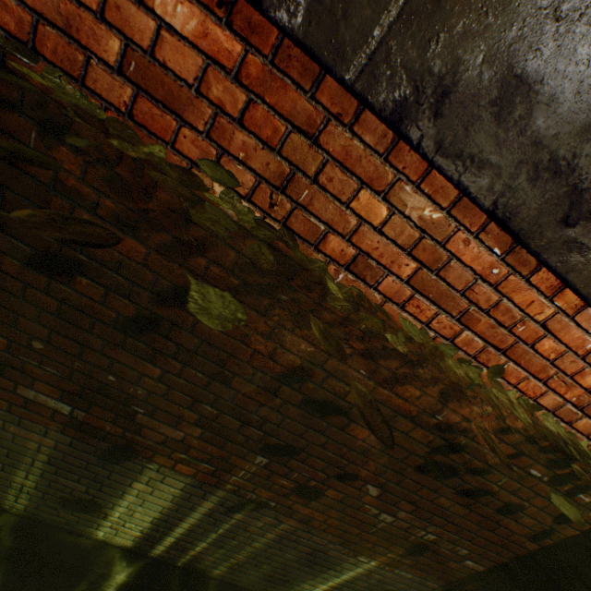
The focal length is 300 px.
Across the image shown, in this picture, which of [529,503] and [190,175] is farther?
[529,503]

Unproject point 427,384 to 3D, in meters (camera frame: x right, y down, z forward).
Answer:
(0.67, 0.46, 1.51)

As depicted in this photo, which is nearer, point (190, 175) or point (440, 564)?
point (190, 175)

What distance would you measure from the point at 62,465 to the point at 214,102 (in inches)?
96.2

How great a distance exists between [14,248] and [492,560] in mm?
3800

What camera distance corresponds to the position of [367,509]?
6.89ft

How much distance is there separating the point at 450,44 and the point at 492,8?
12cm

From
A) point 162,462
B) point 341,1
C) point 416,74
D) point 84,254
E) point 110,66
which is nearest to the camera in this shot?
point 341,1

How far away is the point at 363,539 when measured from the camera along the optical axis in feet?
7.59

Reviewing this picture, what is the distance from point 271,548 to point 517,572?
208 centimetres

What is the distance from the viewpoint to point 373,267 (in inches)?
47.9

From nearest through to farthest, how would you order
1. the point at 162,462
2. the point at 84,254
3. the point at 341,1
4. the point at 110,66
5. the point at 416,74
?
the point at 341,1 → the point at 416,74 → the point at 110,66 → the point at 84,254 → the point at 162,462

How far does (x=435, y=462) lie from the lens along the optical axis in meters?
1.81

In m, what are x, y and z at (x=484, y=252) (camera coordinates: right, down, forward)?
(0.75, -0.17, 1.17)

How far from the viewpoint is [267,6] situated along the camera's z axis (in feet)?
2.62

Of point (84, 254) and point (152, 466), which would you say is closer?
point (84, 254)

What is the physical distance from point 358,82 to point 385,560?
3.31 m

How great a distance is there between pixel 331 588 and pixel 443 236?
343 centimetres

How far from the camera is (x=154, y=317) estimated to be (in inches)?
54.4

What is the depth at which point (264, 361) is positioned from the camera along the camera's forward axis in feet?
4.86

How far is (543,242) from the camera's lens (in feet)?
3.51

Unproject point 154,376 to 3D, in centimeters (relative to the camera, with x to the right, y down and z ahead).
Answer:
(-75, 43, 156)

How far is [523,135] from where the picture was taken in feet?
3.00
